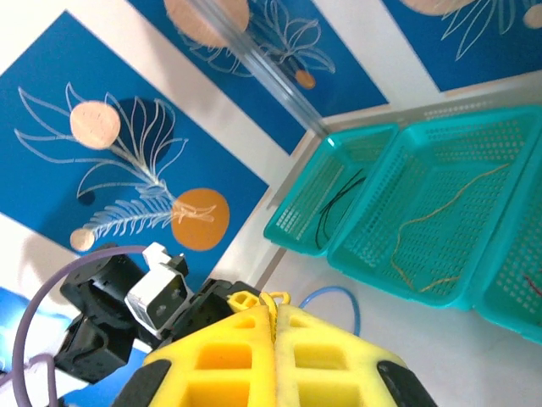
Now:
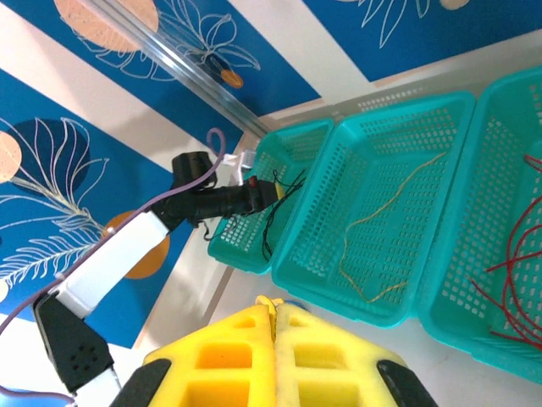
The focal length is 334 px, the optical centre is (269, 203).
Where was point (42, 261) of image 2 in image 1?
[123, 221]
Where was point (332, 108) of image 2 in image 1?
[397, 115]
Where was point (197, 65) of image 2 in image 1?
[275, 64]
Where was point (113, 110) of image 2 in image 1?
[198, 97]
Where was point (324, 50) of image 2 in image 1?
[401, 59]
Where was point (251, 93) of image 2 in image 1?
[320, 95]
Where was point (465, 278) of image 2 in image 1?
[520, 273]
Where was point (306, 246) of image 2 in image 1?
[361, 236]
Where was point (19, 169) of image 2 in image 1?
[117, 139]
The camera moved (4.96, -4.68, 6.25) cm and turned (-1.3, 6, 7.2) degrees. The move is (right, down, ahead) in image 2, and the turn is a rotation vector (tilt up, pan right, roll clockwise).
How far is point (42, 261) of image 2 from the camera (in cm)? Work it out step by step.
In image 1: (123, 221)
Lens distortion: small
Without the rotation = (123, 221) rotated by (1.3, -6, -7.2) degrees = (83, 236)
Parallax in x = 83 - 42 = 41 px
Pixels from centre = 83 - 269 = -186 px
Depth = (focal length * move right - pixels from centre * move ahead) / parallax = (334 * 4.96 - (-186) * 6.25) / 41 = (1656.64 - (-1162.5)) / 41 = 2819.14 / 41 = 68.8 cm
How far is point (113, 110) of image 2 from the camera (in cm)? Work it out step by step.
In image 1: (198, 97)
Lens distortion: small
Without the rotation = (198, 97) rotated by (1.3, -6, -7.2) degrees = (146, 98)
Parallax in x = 146 - 113 = 33 px
Pixels from centre = 146 - 269 = -123 px
Depth = (focal length * move right - pixels from centre * move ahead) / parallax = (334 * 4.96 - (-123) * 6.25) / 33 = (1656.64 - (-768.75)) / 33 = 2425.39 / 33 = 73.5 cm
